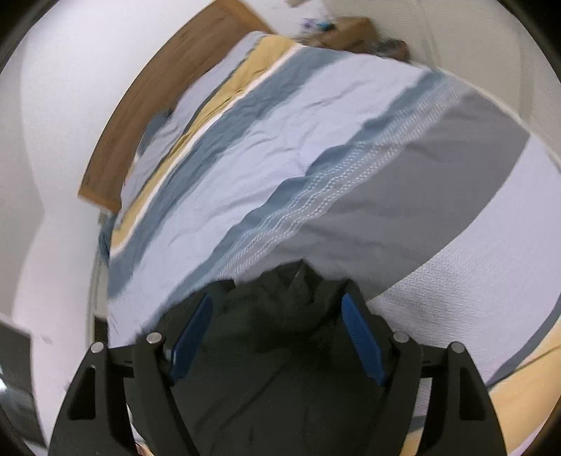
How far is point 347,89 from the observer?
0.397m

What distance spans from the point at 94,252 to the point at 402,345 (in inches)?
87.22

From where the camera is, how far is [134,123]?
1.021 metres

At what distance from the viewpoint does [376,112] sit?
1.074 feet

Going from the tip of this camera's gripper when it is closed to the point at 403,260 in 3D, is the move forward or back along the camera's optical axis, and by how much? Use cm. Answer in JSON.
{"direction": "forward", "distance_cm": 10.2}

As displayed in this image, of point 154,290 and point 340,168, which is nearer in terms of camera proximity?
point 340,168

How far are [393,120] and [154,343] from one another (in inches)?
16.52

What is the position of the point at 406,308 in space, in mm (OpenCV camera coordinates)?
(149, 83, 209)

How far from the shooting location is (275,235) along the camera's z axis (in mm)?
371

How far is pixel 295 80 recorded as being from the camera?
552mm

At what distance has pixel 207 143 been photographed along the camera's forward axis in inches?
29.02

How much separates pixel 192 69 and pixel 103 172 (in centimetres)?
96.6

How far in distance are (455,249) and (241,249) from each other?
14.07 inches

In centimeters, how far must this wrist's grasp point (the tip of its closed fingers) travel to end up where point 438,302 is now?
19.4

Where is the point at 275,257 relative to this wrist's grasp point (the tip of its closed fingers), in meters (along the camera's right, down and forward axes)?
(-0.006, -0.002, 0.225)

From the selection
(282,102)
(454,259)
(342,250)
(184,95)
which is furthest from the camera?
(184,95)

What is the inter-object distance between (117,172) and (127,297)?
0.990 meters

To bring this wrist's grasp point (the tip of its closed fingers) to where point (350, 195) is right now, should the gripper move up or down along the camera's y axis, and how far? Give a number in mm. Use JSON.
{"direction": "up", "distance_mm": 97}

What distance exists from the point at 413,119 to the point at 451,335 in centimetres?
33.0

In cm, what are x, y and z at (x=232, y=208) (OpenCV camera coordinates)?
(-10.3, -6.2, 47.3)

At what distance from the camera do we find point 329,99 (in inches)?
16.63

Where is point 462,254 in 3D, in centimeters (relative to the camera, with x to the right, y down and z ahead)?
(21.8, 2.2, 18.7)

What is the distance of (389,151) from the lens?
0.949ft

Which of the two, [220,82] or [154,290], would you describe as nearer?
[154,290]

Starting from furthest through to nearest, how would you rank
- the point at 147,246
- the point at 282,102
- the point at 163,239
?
the point at 147,246 → the point at 163,239 → the point at 282,102

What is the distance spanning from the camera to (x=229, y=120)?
705 millimetres

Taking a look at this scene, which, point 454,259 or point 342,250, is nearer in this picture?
point 454,259
